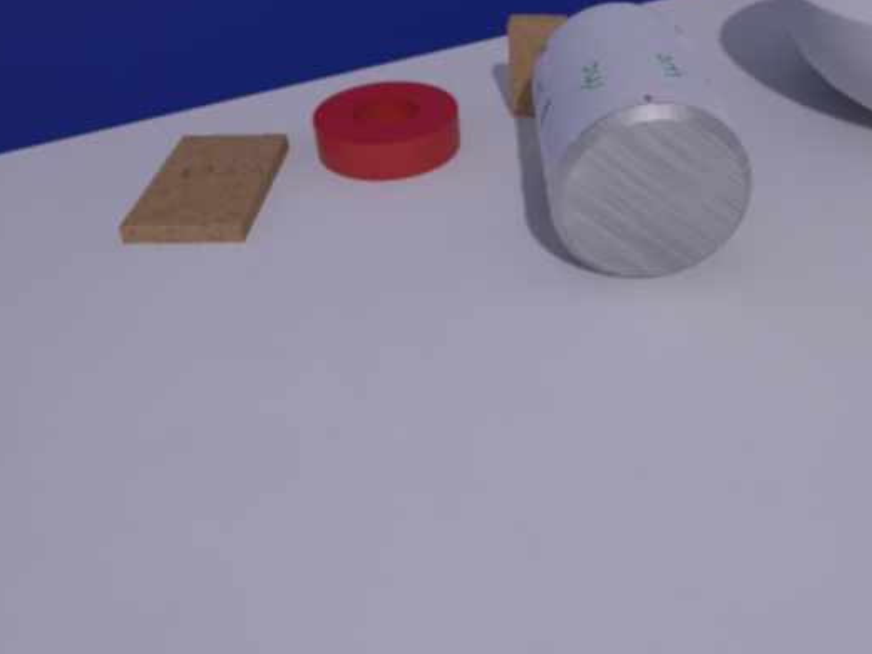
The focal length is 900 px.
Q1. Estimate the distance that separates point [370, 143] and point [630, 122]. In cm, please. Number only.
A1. 14.6

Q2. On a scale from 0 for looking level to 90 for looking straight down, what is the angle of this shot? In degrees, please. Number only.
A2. 39

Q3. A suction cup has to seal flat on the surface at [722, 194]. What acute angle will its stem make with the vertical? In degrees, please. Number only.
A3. 90

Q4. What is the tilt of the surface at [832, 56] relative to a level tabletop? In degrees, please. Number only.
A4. 66

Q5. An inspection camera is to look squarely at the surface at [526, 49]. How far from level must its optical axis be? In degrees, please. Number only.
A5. 0

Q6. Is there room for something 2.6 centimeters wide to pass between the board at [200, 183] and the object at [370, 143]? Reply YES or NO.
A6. NO.

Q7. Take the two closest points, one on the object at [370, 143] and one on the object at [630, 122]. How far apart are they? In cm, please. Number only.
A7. 4.0

